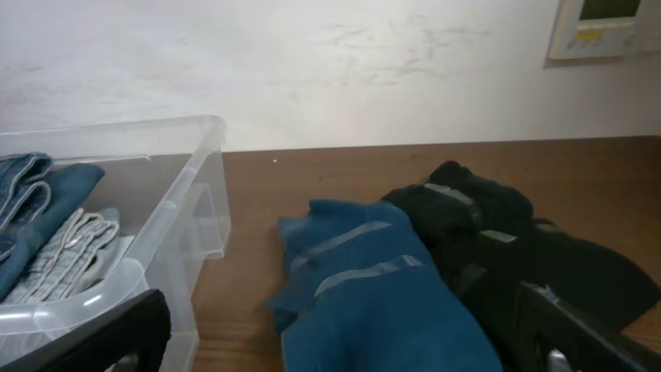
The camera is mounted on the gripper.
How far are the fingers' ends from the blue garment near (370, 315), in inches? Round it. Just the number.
5
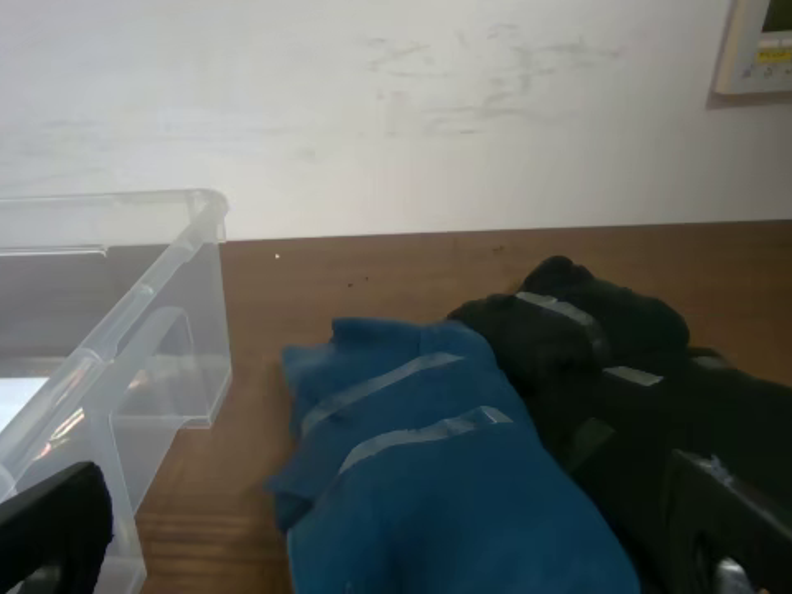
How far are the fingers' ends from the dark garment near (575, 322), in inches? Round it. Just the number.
12
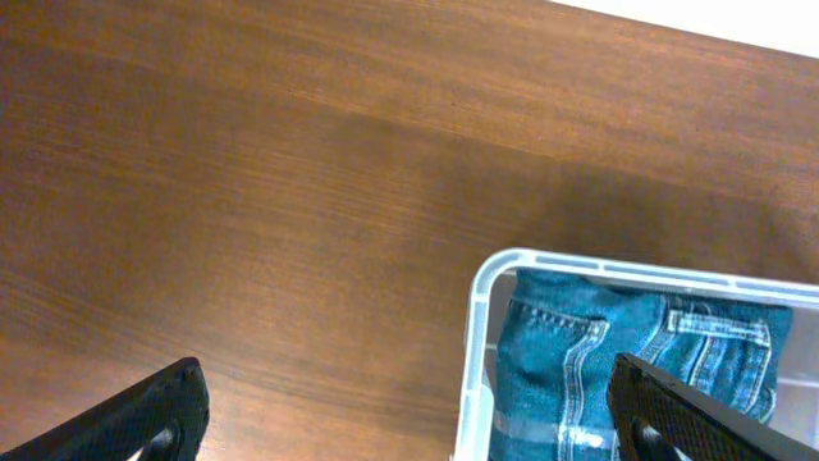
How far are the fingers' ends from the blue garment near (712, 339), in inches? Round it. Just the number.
11
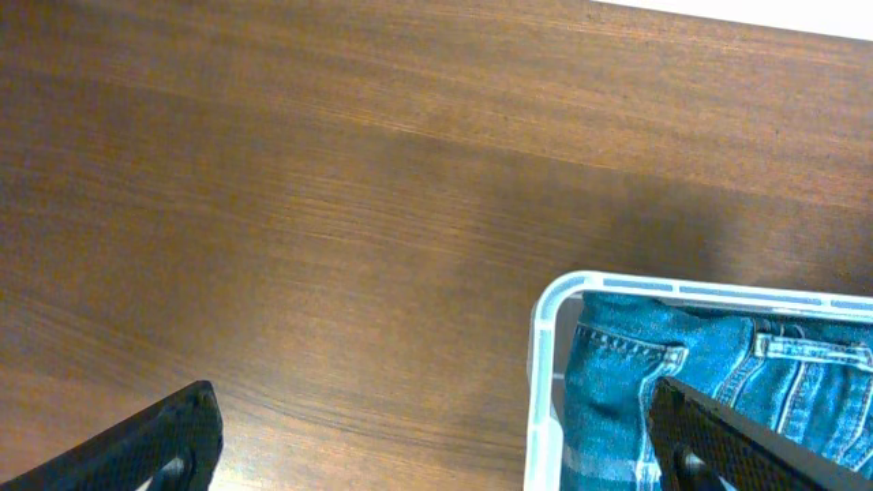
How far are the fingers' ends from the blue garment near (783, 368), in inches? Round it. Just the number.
11
